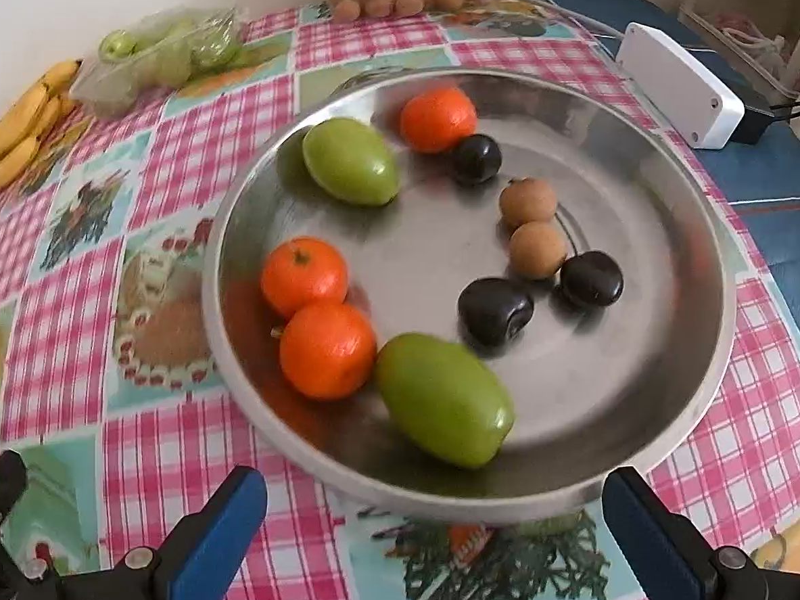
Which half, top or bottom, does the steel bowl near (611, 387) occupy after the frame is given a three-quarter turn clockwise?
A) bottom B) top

B

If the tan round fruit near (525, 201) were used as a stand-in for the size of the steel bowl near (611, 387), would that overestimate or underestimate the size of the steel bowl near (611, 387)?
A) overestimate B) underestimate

B

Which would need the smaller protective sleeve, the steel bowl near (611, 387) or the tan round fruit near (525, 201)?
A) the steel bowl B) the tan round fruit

B

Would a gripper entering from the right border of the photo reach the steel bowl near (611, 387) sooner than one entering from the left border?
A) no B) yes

B

